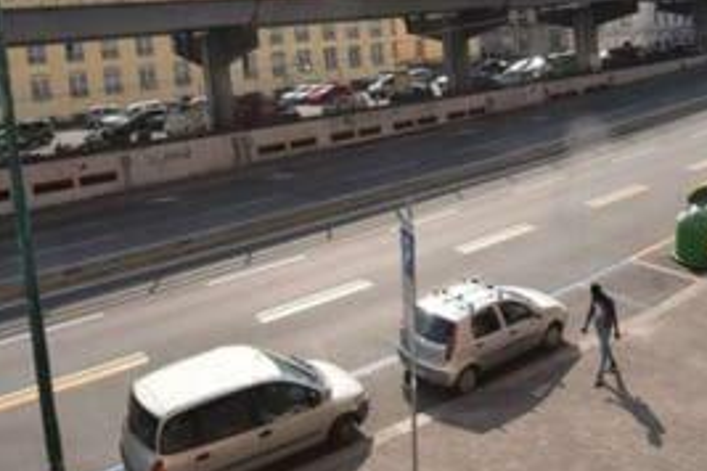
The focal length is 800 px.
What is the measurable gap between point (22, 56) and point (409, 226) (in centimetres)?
5813

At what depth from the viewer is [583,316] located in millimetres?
17134

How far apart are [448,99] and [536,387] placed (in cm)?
3134

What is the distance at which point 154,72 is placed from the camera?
68.7m

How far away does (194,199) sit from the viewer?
30182 millimetres

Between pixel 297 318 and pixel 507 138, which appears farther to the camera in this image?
pixel 507 138

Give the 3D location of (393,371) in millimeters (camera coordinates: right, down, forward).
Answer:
(737, 2423, 15271)

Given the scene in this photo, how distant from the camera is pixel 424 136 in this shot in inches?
1599

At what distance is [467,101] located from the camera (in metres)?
44.4

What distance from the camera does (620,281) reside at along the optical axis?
61.6ft

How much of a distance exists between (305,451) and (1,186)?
21.4 meters

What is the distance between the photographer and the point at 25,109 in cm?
6301

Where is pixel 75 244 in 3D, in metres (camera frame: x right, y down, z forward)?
(-8.58, 0.18, 24.97)

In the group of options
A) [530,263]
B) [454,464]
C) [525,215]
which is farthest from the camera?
[525,215]

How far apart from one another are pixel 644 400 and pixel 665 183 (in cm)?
1574

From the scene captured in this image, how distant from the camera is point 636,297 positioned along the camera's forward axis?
58.4ft

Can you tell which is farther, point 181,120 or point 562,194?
point 181,120

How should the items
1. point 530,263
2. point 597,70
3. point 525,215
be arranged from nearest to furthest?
point 530,263 < point 525,215 < point 597,70

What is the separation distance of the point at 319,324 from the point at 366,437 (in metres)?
4.58

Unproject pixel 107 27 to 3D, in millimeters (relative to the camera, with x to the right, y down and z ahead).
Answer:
(-9742, -8265, 30670)

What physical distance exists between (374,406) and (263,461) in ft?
8.57

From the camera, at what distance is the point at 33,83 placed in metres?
62.6

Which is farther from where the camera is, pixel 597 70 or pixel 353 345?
pixel 597 70
